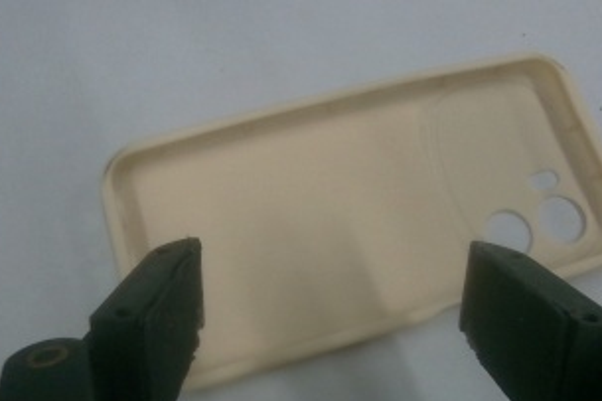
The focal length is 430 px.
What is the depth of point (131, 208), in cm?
14.2
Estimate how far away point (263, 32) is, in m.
0.159
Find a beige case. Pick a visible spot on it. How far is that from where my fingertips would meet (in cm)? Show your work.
Where the fingertips would meet: at (327, 261), depth ≈ 11.2 cm
Beige case: at (336, 192), depth ≈ 14.6 cm
Ahead = object depth - fingertip depth = 14.6 - 11.2 = 3.4 cm
Right of the fingertips ≈ 0.6 cm
Down from the fingertips ≈ -2.2 cm
Total distance = sqrt(ahead^2 + right^2 + down^2) = sqrt(3.4^2 + 0.6^2 + (-2.2)^2) = 4.1 cm
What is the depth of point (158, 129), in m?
0.149
